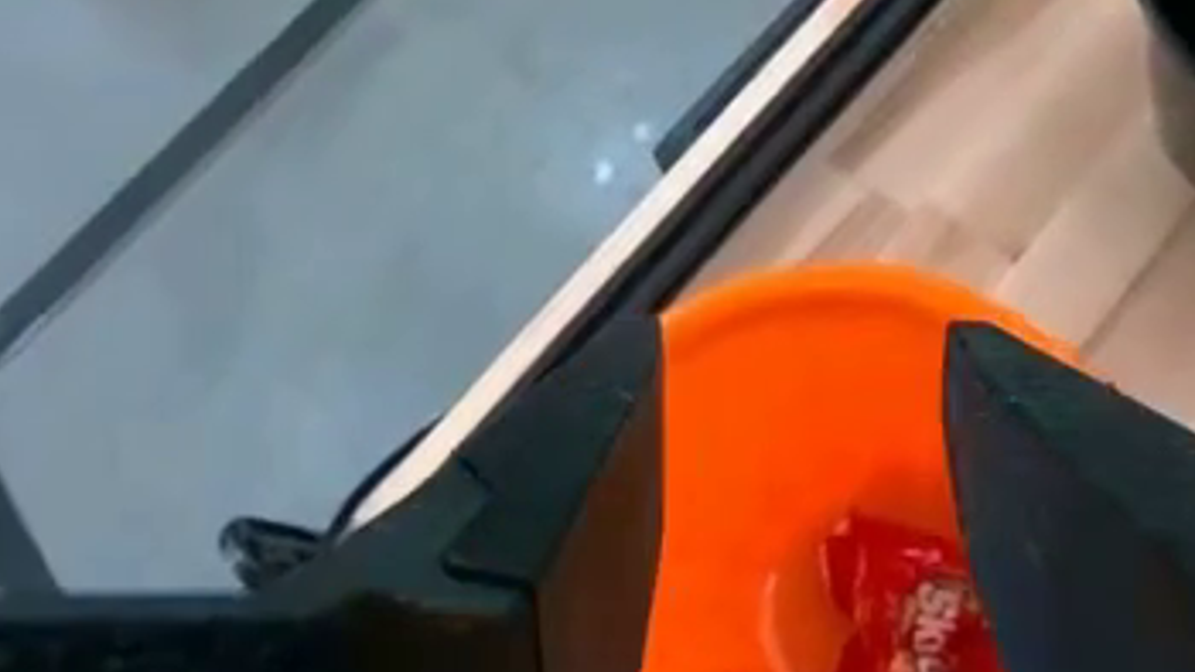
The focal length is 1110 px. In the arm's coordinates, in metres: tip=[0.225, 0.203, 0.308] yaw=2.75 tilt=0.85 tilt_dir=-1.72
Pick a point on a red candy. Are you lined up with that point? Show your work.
Red candy: at (906, 636)
Going straight down, the gripper lands at: (982, 630)
Offset right in the picture ≈ -0.024 m
Offset up in the picture ≈ -0.003 m
Picture right, in the arm's axes = (cos(yaw), sin(yaw)) = (cos(2.75), sin(2.75)) = (-0.924, 0.382)
Picture up, in the arm's axes = (-sin(yaw), cos(yaw)) = (-0.382, -0.924)
Move = offset right × picture right + offset up × picture up = -0.024 × (-0.924, 0.382) + (-0.003) × (-0.382, -0.924) = (0.023, -0.006) m
Target = tip + move = (0.225, 0.203) + (0.023, -0.006) = (0.248, 0.197) m
Length of the move = √(0.023² + (-0.006)²) = 0.024 m
Lined up (within 0.02 m)? 0.024 ≥ 0.02, so no
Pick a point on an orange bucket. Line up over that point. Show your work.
Orange bucket: at (783, 407)
Going straight down, the gripper lands at: (982, 630)
Offset right in the picture ≈ -0.052 m
Offset up in the picture ≈ 0.062 m
Picture right, in the arm's axes = (cos(yaw), sin(yaw)) = (cos(2.75), sin(2.75)) = (-0.924, 0.382)
Picture up, in the arm's axes = (-sin(yaw), cos(yaw)) = (-0.382, -0.924)
Move = offset right × picture right + offset up × picture up = -0.052 × (-0.924, 0.382) + 0.062 × (-0.382, -0.924) = (0.024, -0.077) m
Target = tip + move = (0.225, 0.203) + (0.024, -0.077) = (0.249, 0.126) m
Length of the move = √(0.024² + (-0.077)²) = 0.081 m
Lined up to begin with (within 0.02 m)? 0.081 ≥ 0.02, so no
